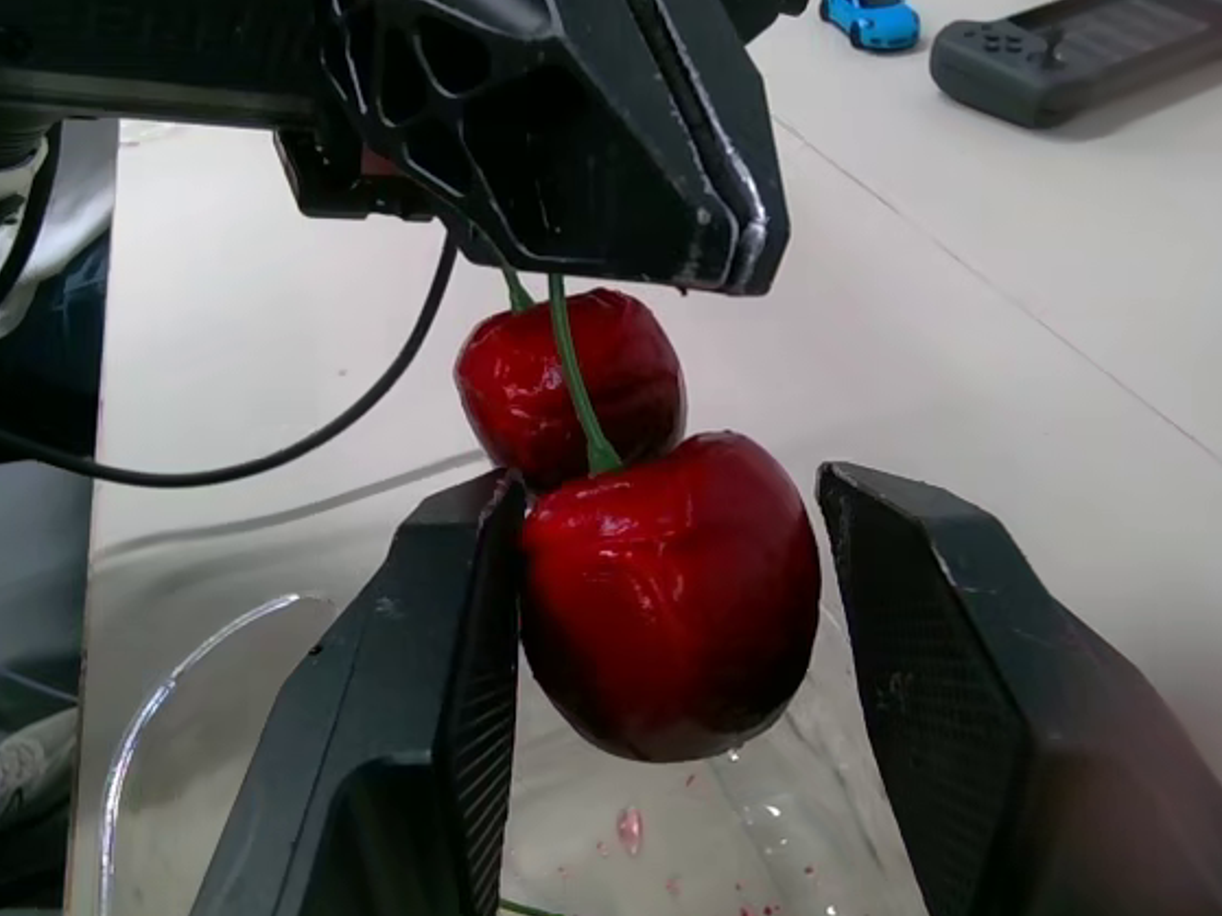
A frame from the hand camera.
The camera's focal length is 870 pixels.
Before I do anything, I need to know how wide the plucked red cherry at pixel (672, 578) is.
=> 3.0 cm, roughly.
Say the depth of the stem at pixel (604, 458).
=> 9.1 cm from the camera.
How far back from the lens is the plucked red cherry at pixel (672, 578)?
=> The plucked red cherry at pixel (672, 578) sits about 7.6 cm away.
